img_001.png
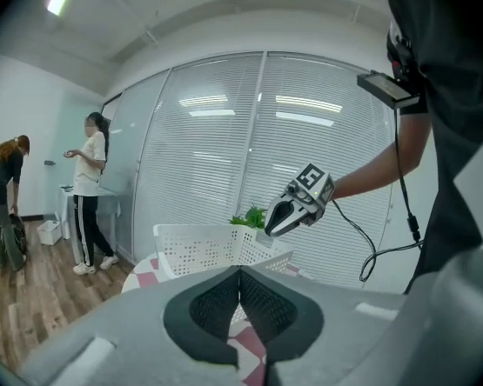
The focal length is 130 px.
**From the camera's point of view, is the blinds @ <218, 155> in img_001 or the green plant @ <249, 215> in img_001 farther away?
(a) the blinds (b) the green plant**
(a)

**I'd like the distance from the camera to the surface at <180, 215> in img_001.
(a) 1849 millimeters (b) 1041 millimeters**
(b)

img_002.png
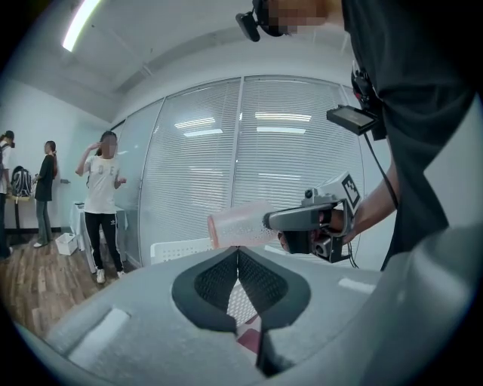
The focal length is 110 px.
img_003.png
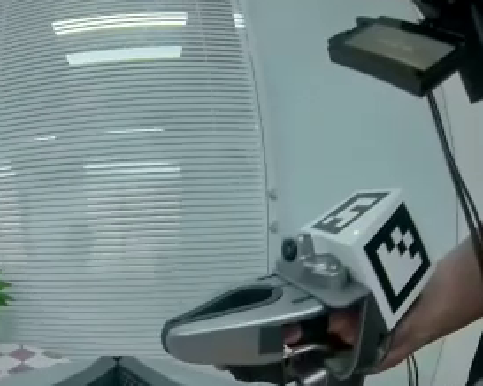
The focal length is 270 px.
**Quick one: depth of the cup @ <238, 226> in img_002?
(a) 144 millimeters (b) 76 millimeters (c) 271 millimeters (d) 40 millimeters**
(a)

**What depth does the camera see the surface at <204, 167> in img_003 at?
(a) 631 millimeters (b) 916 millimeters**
(b)

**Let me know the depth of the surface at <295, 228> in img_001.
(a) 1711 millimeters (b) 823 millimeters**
(b)

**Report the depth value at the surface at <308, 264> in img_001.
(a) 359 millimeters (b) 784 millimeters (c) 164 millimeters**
(b)

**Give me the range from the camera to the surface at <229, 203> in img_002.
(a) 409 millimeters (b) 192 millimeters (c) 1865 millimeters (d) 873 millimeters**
(d)

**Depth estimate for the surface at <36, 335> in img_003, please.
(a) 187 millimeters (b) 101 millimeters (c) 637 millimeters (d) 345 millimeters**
(c)

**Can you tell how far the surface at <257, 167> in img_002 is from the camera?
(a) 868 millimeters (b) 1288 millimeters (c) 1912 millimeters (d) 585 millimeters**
(a)

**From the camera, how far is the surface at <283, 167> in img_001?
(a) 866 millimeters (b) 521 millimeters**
(a)

